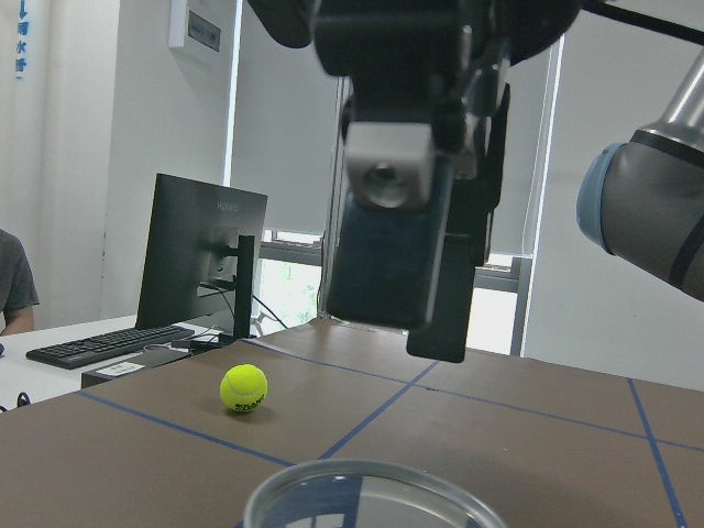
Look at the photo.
* **pixel (124, 343) depth:** 1.33 m
* **real distance pixel (537, 284) to pixel (40, 353):** 1.96 m
* **est. distance pixel (358, 123) to pixel (91, 26):** 2.61 m
* **pixel (40, 353) to pixel (641, 213) depth separation:** 0.83 m
* **closer one (pixel (664, 407), pixel (537, 284)):** pixel (664, 407)
* **point-to-point distance pixel (124, 343)–pixel (641, 213):** 1.28 m
